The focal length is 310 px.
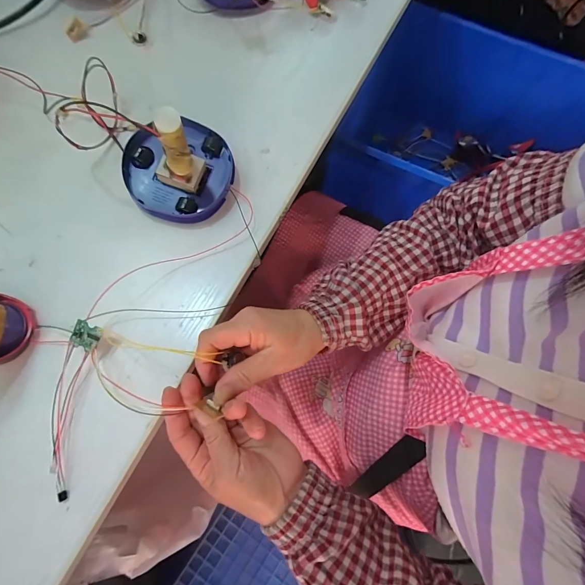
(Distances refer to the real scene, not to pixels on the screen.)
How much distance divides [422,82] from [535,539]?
84.1cm

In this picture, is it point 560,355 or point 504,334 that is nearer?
point 560,355

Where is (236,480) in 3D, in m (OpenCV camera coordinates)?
(-0.043, 0.144, 0.231)

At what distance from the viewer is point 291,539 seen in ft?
0.76

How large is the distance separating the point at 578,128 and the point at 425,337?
0.78m

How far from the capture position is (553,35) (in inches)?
28.10

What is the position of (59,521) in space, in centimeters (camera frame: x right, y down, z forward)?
(-19.3, 19.0, 23.9)

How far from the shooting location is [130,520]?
414 millimetres

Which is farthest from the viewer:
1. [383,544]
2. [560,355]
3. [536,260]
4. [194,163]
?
[194,163]

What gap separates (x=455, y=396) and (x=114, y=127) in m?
0.43

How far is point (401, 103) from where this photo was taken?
0.77m

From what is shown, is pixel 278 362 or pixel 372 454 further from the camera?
pixel 372 454

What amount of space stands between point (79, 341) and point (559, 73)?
98.2 cm

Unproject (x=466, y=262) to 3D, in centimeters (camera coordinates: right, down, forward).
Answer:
(17.2, -2.9, 32.6)

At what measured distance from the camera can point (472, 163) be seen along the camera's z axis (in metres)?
0.81

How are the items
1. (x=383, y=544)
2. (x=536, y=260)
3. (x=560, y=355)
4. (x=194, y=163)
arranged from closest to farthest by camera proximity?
(x=560, y=355), (x=536, y=260), (x=383, y=544), (x=194, y=163)

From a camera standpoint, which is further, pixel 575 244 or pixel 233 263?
pixel 233 263

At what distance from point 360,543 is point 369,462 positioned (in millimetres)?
100

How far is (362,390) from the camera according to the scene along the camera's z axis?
14.41 inches

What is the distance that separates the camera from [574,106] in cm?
72.5

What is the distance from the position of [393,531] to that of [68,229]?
42.8 centimetres

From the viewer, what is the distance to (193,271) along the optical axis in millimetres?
315

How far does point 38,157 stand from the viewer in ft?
1.09
